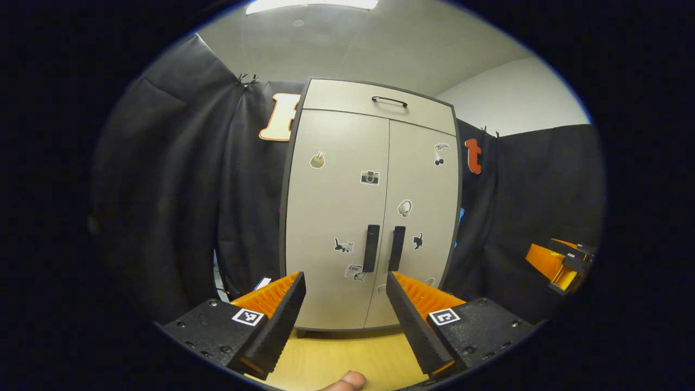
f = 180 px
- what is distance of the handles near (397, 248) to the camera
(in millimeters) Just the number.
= 424
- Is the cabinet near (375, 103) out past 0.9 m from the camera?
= No.
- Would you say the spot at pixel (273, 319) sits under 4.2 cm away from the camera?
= No.
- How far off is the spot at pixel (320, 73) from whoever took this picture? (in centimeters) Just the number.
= 163
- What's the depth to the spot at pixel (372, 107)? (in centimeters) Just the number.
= 44
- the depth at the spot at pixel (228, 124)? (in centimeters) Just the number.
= 61
